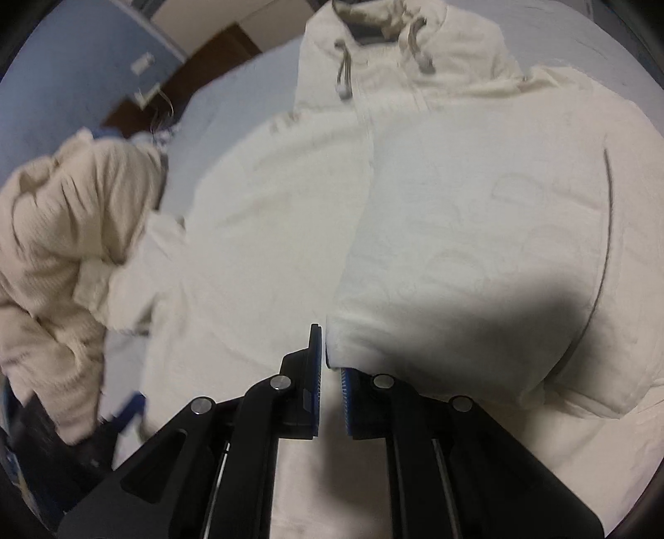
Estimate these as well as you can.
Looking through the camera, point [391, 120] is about 7.1 inches away.
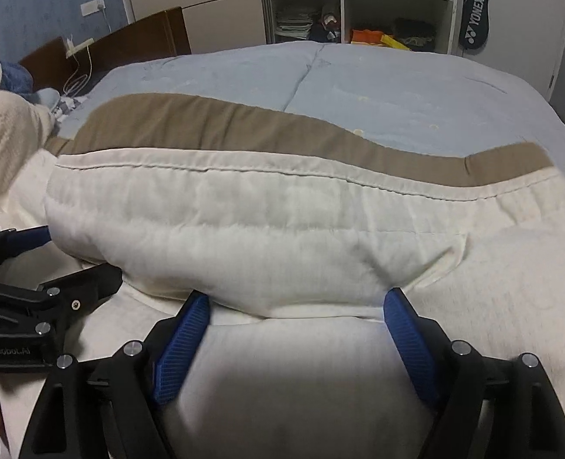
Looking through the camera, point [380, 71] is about 16.1 inches away.
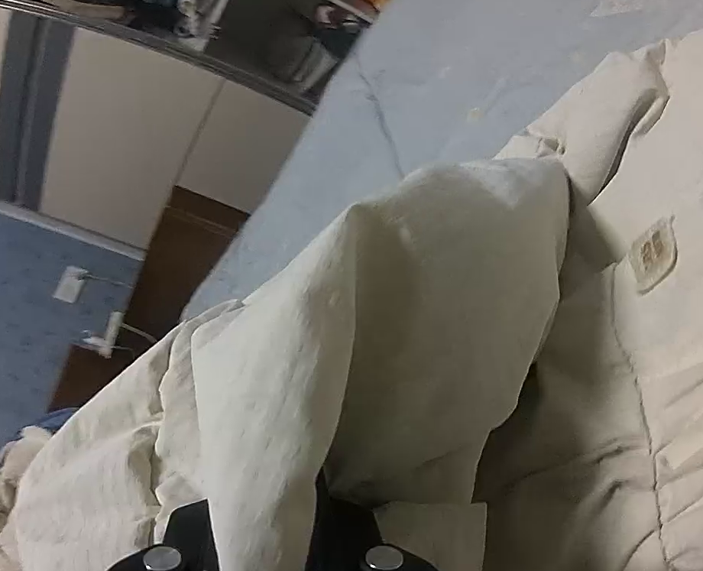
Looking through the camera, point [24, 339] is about 53.2 inches away.
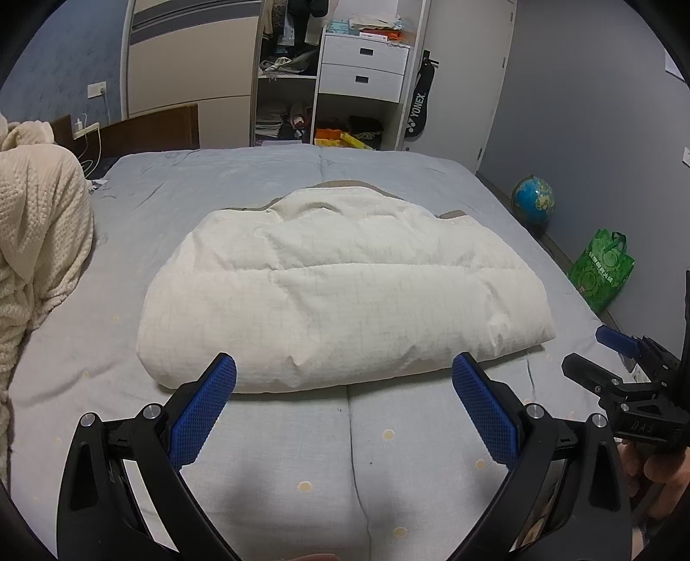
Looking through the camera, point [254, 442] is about 8.4 inches away.
